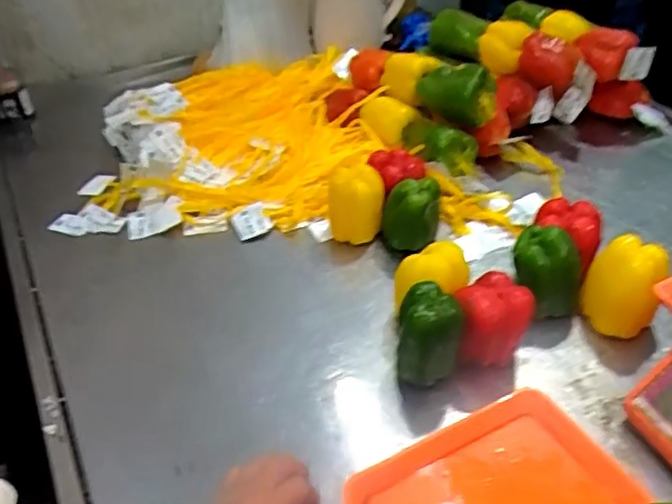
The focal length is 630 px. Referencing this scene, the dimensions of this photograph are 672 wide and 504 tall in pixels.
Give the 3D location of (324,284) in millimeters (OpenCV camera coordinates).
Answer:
(-15, 43, 833)

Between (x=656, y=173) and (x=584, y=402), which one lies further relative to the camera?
(x=656, y=173)

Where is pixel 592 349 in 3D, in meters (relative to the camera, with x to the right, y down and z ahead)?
(0.297, 0.113, 0.729)

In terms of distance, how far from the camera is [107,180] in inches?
40.26

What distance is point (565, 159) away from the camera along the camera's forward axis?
1.072 metres

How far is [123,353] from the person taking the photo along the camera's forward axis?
0.770 meters

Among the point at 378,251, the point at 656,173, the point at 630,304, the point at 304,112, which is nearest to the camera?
the point at 630,304

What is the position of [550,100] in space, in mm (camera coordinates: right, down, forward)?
(362, -256, 1063)

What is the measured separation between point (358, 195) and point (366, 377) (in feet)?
0.879

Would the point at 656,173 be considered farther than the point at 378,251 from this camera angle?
Yes

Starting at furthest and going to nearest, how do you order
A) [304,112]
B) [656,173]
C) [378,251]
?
1. [304,112]
2. [656,173]
3. [378,251]

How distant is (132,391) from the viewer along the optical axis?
726 millimetres

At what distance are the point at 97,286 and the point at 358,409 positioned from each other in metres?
0.428

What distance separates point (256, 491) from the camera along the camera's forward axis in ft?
1.809

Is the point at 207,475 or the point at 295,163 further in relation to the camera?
the point at 295,163

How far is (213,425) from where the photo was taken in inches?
26.75

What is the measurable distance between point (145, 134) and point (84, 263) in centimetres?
23.6

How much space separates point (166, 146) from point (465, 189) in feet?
1.556

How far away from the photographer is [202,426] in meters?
0.681

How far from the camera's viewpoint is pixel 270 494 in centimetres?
54.5

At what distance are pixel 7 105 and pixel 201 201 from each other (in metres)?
0.510

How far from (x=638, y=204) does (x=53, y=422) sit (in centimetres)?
84.0

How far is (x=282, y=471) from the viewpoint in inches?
22.15
